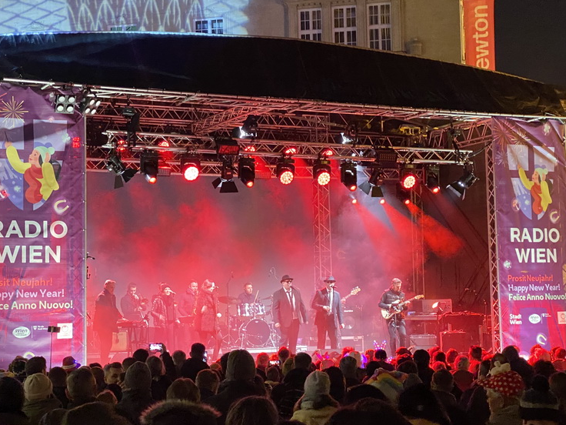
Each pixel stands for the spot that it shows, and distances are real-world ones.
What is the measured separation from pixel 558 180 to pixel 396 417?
18.3 m

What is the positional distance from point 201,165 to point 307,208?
4341 millimetres

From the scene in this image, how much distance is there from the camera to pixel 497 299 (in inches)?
794

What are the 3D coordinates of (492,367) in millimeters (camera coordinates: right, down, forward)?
(2424, 1794, 10515)

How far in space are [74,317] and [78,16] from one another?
22.2 metres

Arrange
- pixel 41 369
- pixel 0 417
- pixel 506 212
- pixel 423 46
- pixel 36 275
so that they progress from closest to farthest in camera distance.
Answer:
pixel 0 417 < pixel 41 369 < pixel 36 275 < pixel 506 212 < pixel 423 46

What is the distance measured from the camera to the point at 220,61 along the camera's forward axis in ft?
55.5

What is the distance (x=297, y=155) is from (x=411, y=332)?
5609 millimetres

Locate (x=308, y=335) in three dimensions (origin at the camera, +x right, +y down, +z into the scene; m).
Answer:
(0.77, 3.69, 27.16)

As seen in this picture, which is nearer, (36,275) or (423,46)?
(36,275)

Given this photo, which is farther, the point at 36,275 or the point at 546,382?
the point at 36,275

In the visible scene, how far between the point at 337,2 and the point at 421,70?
16.1 metres

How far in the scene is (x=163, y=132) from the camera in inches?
788

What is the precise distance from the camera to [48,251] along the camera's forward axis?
15736 millimetres

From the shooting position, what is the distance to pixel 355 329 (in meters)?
26.7

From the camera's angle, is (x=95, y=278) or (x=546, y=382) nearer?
(x=546, y=382)

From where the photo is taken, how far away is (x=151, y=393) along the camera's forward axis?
26.8 feet

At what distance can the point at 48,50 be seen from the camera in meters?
15.6

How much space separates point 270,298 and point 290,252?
68.8 inches

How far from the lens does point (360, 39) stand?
33.9 meters

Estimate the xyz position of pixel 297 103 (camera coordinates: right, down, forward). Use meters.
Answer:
(0.28, -2.15, 17.83)

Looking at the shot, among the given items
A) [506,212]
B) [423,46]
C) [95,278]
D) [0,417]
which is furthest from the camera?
[423,46]

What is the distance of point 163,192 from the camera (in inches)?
1059
